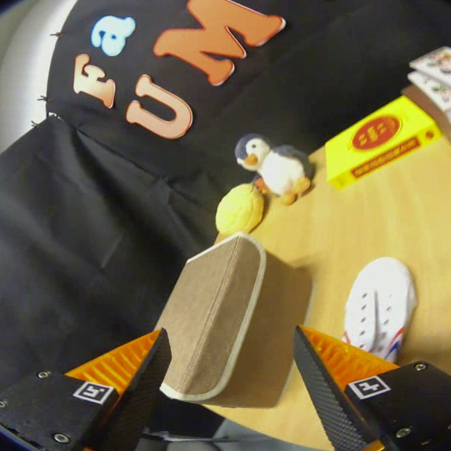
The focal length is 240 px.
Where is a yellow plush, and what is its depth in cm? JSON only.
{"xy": [239, 212], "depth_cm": 66.5}
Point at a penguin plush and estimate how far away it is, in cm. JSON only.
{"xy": [282, 166], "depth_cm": 57.3}
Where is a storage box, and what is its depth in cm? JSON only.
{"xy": [239, 299], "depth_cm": 29.8}
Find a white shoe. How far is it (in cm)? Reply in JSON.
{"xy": [381, 302], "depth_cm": 22.9}
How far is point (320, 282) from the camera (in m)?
0.371
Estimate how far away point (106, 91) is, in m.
0.769
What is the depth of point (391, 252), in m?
0.289
